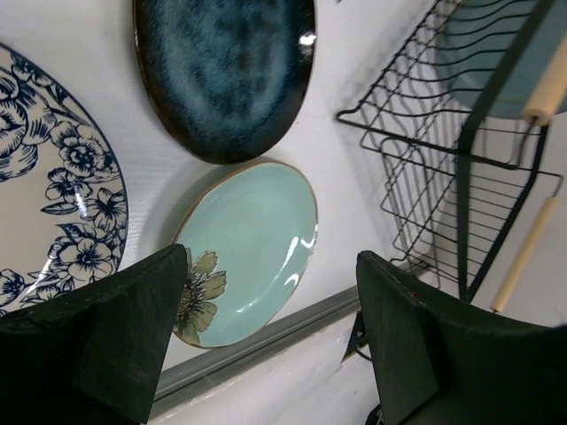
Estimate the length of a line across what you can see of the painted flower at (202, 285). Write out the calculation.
Physical span: about 9.0 cm
Endpoints: (193, 345), (208, 252)
Apparent span = sqrt((208 - 193)^2 + (345 - 252)^2) = 94 px
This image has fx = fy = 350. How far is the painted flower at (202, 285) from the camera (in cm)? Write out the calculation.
Distance = focal length * physical span / apparent span = 350 * 9.0 / 94 = 33.5 cm
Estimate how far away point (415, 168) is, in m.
0.592
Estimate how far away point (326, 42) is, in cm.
35.0
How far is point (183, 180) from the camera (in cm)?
28.5
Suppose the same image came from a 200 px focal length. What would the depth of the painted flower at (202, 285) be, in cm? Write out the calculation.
Distance = focal length * physical span / apparent span = 200 * 9.0 / 94 = 19.1 cm
